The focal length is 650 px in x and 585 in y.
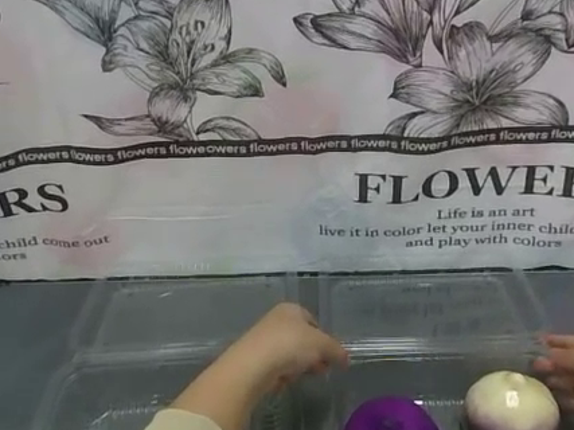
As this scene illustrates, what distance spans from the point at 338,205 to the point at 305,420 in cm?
27.9

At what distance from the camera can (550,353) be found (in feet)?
1.927

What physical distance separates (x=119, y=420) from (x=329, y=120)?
39.5 centimetres

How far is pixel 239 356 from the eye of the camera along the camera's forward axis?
0.478 meters

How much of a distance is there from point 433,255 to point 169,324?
32.2 cm

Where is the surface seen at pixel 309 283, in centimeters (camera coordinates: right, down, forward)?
(2.6, 8.3, 71.7)

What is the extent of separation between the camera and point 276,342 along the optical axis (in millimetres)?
502

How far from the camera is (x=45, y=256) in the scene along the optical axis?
799mm

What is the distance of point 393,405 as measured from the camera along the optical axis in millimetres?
556

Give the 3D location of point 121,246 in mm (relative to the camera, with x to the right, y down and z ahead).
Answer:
(-195, 40, 786)

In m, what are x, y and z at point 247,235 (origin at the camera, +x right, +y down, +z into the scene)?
(-0.046, 0.026, 0.772)

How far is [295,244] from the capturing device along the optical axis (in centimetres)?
77.3

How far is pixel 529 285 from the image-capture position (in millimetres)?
702

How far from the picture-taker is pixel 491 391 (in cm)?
56.0

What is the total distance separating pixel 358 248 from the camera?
2.533ft

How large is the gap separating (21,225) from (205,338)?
256mm
